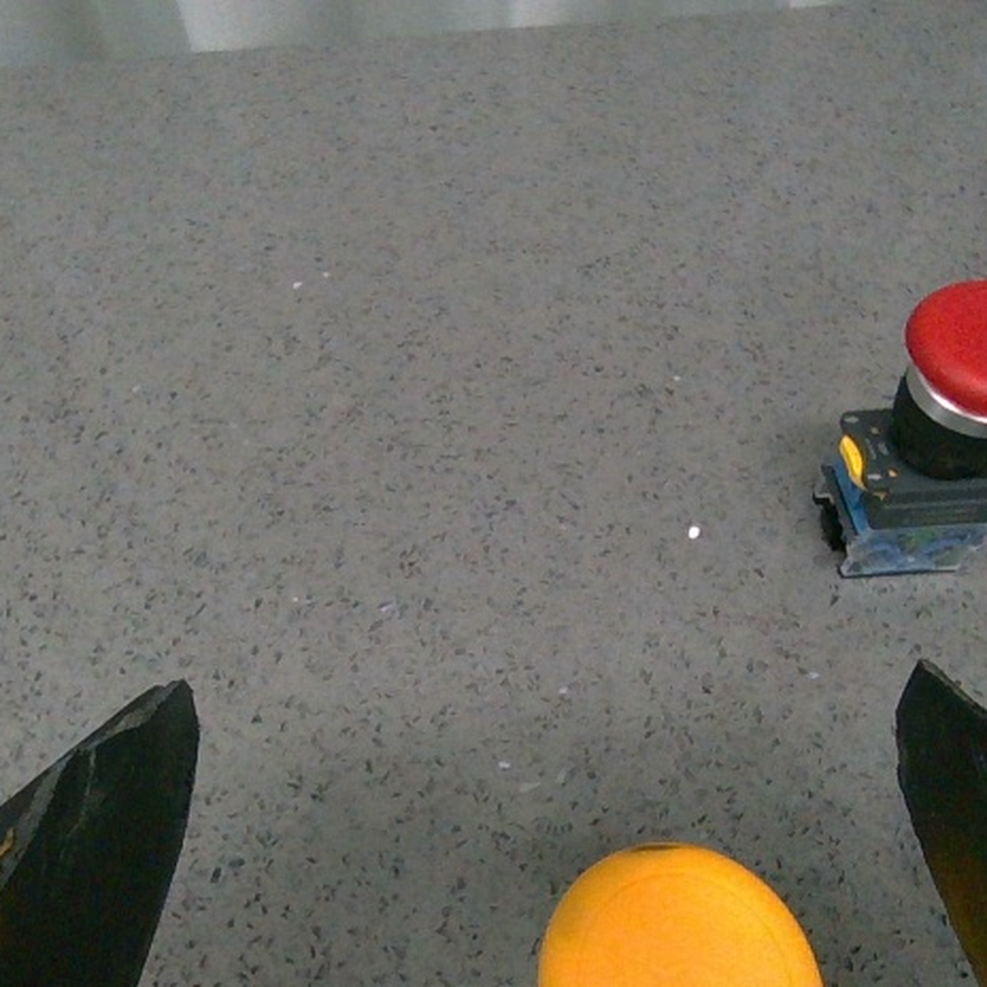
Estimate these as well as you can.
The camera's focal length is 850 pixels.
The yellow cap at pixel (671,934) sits 41 millimeters from the gripper's fingertips.
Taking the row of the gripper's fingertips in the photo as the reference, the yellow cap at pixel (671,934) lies below it.
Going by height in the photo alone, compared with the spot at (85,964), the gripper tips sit higher.
